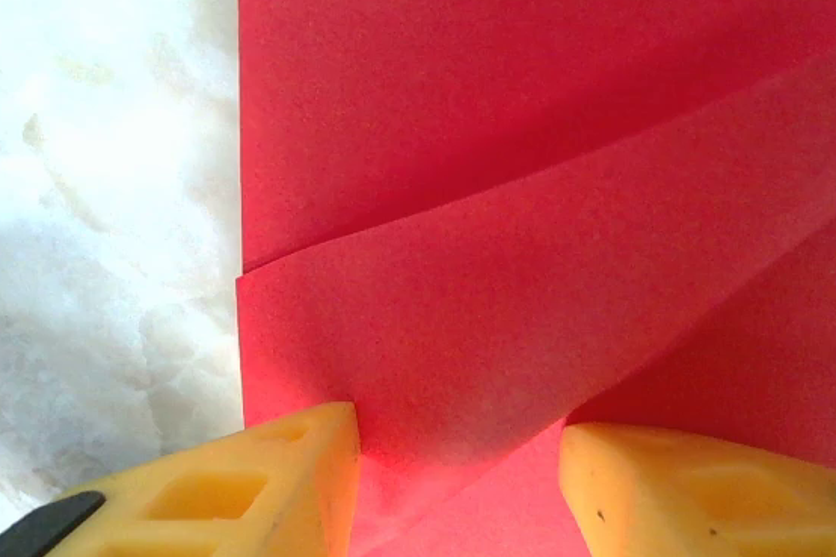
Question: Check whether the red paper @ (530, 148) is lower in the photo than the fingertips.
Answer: No.

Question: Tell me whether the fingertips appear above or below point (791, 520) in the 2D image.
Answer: In the 2D image, the fingertips are above point (791, 520).

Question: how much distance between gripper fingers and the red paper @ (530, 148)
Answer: 4.9cm away.

